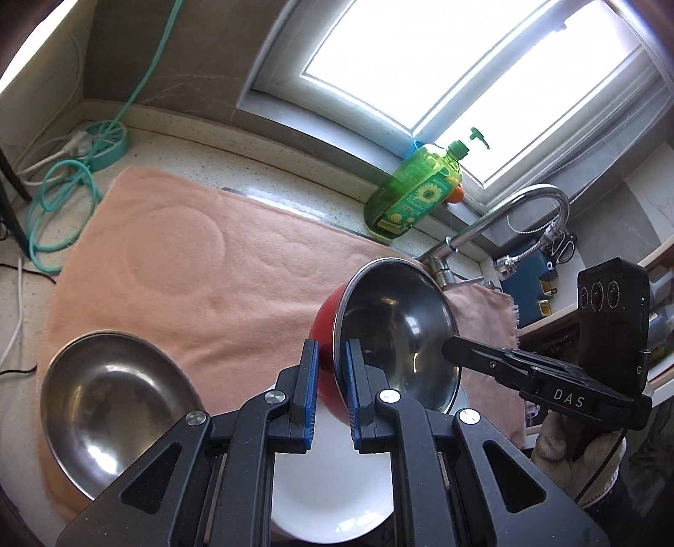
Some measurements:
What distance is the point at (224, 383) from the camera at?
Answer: 0.225 meters
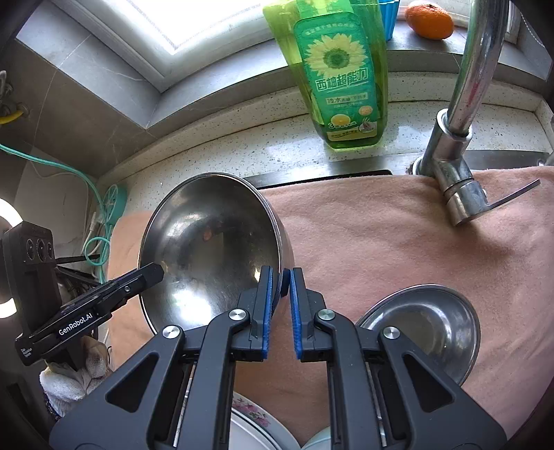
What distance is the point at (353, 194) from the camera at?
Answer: 0.203 meters
